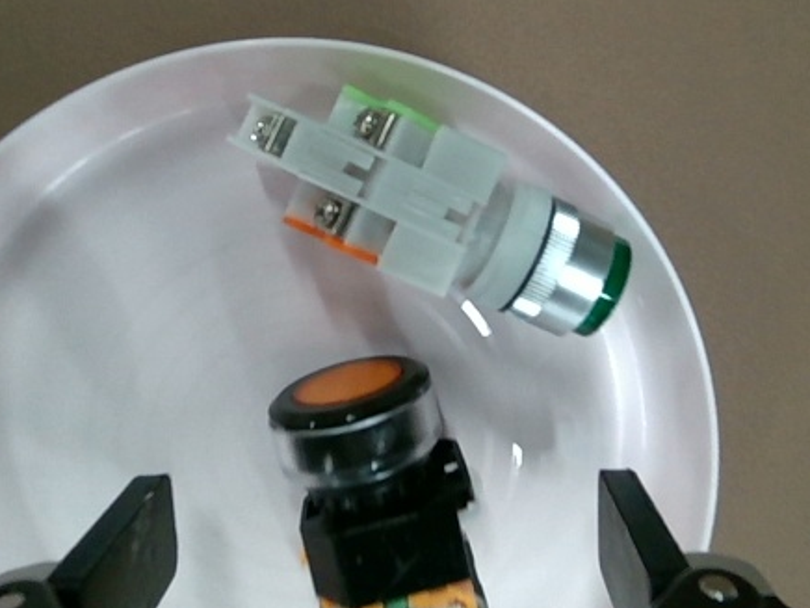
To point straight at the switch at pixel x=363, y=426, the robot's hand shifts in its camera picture up.
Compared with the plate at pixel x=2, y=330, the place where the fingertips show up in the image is lower.
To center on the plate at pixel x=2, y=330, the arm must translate left.
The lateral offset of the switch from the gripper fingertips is 0.3 cm to the left.
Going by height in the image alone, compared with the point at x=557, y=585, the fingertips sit higher.
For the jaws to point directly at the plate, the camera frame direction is up.
